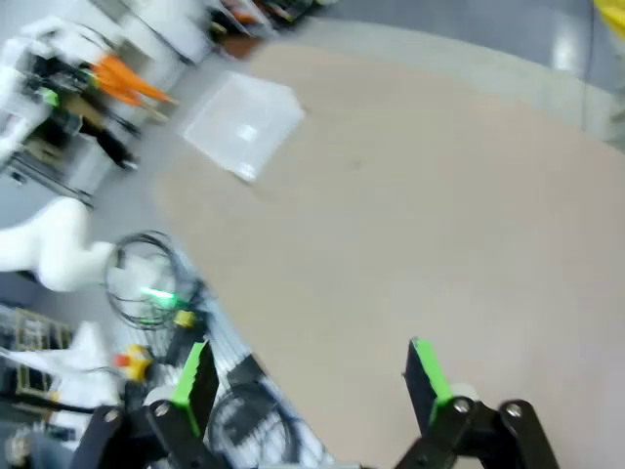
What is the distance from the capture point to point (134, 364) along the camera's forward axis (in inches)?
33.92

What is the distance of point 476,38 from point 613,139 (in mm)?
1027

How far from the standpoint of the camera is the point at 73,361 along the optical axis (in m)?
1.037

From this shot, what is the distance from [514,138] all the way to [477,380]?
1.168 feet

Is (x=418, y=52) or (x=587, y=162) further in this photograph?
(x=418, y=52)

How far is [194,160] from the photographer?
0.897m

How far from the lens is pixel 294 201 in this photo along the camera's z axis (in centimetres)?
64.5

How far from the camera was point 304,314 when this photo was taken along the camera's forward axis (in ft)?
1.787

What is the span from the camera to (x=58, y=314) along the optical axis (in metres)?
3.280

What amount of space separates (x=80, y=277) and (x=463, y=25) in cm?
232.4

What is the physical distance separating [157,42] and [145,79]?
0.447m

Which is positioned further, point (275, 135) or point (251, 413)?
point (275, 135)

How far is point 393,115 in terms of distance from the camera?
602 millimetres

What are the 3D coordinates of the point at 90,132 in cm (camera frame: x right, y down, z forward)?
(-212.4, -108.3, 277.4)

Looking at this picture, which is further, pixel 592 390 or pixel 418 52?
pixel 418 52

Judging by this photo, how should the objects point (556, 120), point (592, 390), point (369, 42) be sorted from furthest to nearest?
point (369, 42), point (556, 120), point (592, 390)

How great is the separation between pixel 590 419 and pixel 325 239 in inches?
18.44

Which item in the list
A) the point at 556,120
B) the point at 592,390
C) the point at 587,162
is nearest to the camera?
the point at 592,390

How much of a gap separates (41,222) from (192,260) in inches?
16.18

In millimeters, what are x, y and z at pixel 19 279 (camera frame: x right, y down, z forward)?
(-3928, 440, 3531)

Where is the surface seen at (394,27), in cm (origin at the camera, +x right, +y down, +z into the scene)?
(54.0, -148.6, 205.3)

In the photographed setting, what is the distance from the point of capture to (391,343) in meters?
0.456

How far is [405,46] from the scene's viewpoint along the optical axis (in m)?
1.915
